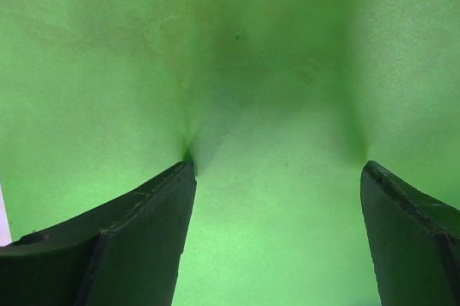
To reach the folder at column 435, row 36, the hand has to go right.
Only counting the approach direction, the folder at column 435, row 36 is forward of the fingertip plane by 0.018 meters.
